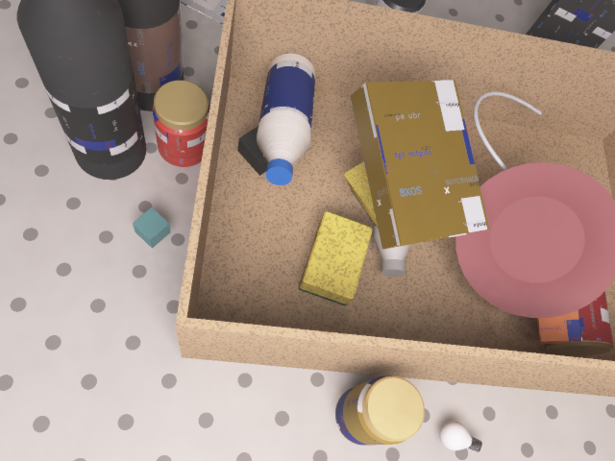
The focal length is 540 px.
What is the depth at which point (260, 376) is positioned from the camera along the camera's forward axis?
61.7 cm

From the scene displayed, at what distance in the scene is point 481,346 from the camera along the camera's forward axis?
2.221 feet

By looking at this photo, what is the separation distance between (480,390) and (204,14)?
0.65m

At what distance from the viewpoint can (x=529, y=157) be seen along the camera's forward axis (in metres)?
0.80

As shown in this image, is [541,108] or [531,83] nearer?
[531,83]

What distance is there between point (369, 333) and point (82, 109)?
1.334 ft

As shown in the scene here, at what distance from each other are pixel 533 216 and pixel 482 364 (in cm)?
19.0

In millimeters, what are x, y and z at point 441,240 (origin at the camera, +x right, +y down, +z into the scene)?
(181, 14, 723)

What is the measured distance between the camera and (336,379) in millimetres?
631

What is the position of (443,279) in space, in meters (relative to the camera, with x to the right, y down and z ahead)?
(0.178, 0.063, 0.702)

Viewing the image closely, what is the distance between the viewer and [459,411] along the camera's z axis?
0.64m

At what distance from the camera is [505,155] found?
79.7cm

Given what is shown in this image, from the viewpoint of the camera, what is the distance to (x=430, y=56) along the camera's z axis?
27.32 inches

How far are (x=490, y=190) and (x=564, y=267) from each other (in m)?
0.12

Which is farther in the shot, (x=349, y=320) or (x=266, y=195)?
(x=266, y=195)

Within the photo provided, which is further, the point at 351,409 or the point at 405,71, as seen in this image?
the point at 405,71

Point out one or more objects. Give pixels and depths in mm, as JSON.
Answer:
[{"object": "jar", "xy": [381, 411], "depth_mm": 507}, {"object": "cube", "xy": [152, 228], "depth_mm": 628}, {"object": "bottle", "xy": [286, 115], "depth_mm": 617}, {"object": "bulb", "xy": [458, 437], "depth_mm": 600}]

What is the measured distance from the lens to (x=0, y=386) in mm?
565
